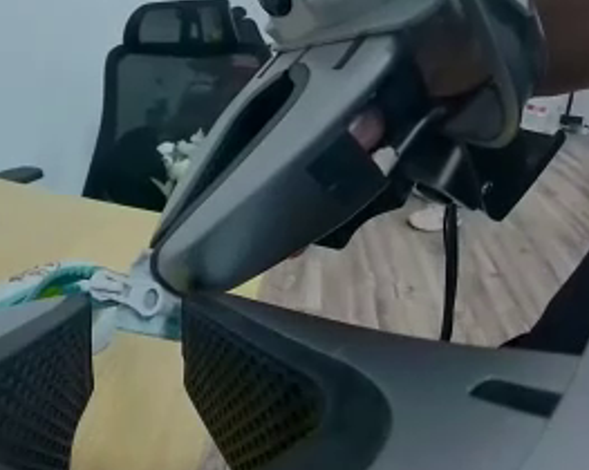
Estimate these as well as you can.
[INFO] the surface at (281, 148) camera range: 4.5 inches
[INFO] the surface at (437, 289)-the surface at (95, 30) closer to camera: The surface at (95, 30)
[INFO] distance camera to the surface at (135, 50): 33.0 inches
[INFO] the surface at (95, 30) → the surface at (39, 104) length: 19.0 inches
[INFO] measured depth of the surface at (7, 16): 22.5 inches
[INFO] measured depth of the surface at (370, 229): 69.5 inches
